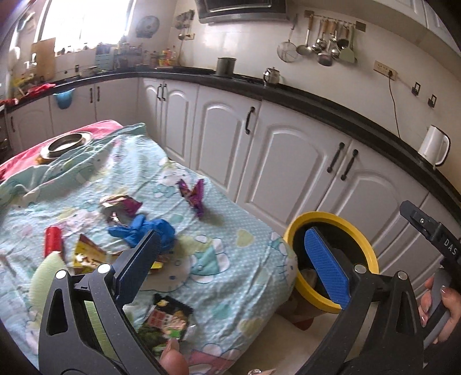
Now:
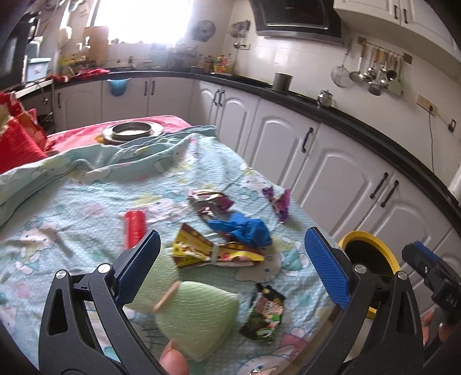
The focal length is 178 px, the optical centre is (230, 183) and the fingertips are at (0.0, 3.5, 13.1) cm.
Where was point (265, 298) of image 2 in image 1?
[161, 311]
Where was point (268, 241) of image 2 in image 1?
[167, 244]
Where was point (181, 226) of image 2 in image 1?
[79, 237]
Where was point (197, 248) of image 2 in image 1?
[95, 258]
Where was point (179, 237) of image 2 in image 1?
[78, 249]
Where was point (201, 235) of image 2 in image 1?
[96, 245]
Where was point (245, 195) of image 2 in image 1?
[160, 193]
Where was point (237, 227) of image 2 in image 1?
[131, 232]
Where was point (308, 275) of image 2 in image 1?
[226, 281]
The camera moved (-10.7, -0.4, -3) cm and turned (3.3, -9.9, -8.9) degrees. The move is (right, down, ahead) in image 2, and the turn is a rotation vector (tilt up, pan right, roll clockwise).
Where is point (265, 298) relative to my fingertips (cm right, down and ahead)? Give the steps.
Match in image 1: (161, 311)
Lens distortion: too large to triangulate
Depth ≈ 17.2 cm
Right of the camera ≈ 4.1 cm
Down from the camera ≈ 13.2 cm
Offset = (right, down, depth) − fingertips = (4.1, 13.2, 17.2) − (0.0, 3.5, 13.1) = (4.1, 9.7, 4.1) cm
If I closed now, would that point be between the fingertips? no
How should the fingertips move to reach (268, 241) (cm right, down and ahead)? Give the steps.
Match in image 1: (167, 244)
Lens distortion: too large to triangulate
Depth ≈ 23.3 cm
Right of the camera ≈ 5.3 cm
Down from the camera ≈ 7.9 cm
Offset = (right, down, depth) − fingertips = (5.3, 7.9, 23.3) − (0.0, 3.5, 13.1) = (5.3, 4.4, 10.2) cm
If I closed now, would that point be between the fingertips? no
